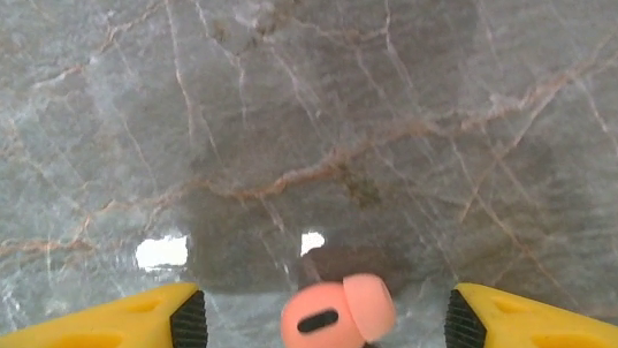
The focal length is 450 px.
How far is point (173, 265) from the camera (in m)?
0.100
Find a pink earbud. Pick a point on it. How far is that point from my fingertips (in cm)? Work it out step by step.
Where the fingertips would meet: at (326, 303), depth ≈ 9.3 cm
Pink earbud: at (332, 317), depth ≈ 8.9 cm
Ahead = object depth − fingertip depth = 8.9 − 9.3 = -0.4 cm
Right of the fingertips ≈ 0.1 cm
Down from the fingertips ≈ 0.1 cm
Straight-line distance = √(ahead² + right² + down²) = √((-0.4)² + 0.1² + 0.1²) = 0.4 cm
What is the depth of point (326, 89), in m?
0.084
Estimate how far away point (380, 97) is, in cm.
8.3
